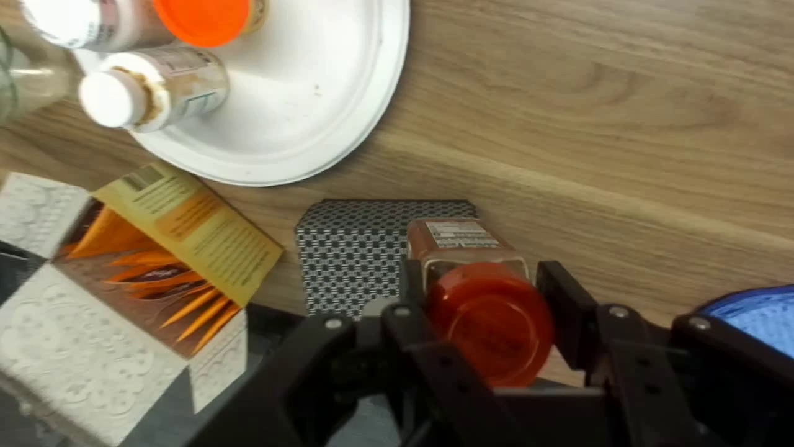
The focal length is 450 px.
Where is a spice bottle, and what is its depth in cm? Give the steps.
Pixel: (152, 87)
Opposite edges: (148, 50), (159, 129)
Apparent span = sqrt((159 - 148)^2 + (129 - 50)^2) = 80 px
Actual span ≈ 4.2 cm
Distance from the camera = focal length * actual span / apparent span = 450 * 4.2 / 80 = 23.6 cm
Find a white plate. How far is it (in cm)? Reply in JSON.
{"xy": [315, 69], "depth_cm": 30.0}
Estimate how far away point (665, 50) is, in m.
0.28
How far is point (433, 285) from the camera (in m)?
0.15
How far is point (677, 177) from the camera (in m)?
0.31
